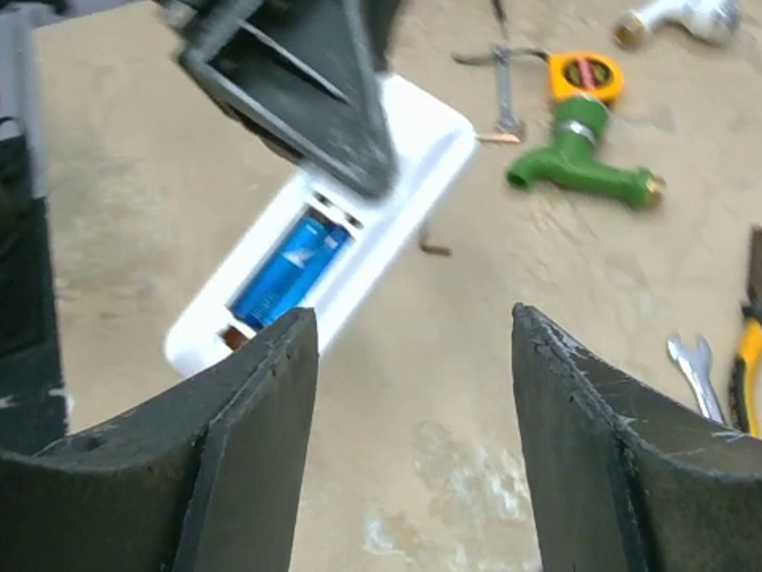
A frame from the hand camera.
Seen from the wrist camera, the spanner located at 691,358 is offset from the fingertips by 0.160m to the right.
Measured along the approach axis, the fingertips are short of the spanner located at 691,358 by 0.125m.
